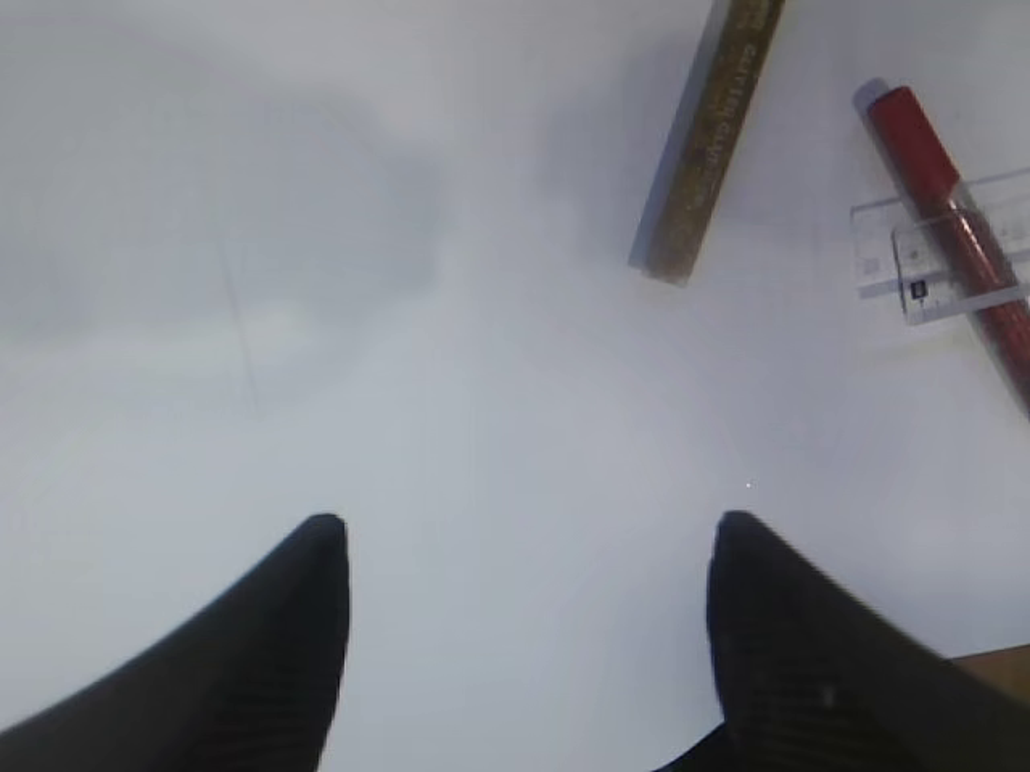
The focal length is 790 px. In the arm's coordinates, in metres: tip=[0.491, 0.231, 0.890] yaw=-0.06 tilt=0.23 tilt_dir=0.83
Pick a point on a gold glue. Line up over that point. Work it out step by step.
Gold glue: pixel (707, 147)
Spot straight below the gripper: (466, 386)
Offset right in the image ≈ 0.068 m
Offset up in the image ≈ 0.071 m
Image right, in the arm's axes = (cos(yaw), sin(yaw)) = (cos(-0.06), sin(-0.06)) = (0.998, -0.060)
Image up, in the arm's axes = (-sin(yaw), cos(yaw)) = (0.060, 0.998)
Move = offset right × image right + offset up × image up = 0.068 × (0.998, -0.060) + 0.071 × (0.060, 0.998) = (0.072, 0.067) m
Target = tip + move = (0.491, 0.231) + (0.072, 0.067) = (0.563, 0.298) m
Length of the move = √(0.072² + 0.067²) = 0.098 m
Lined up to begin with (within 0.02 m)? 0.098 ≥ 0.02, so no
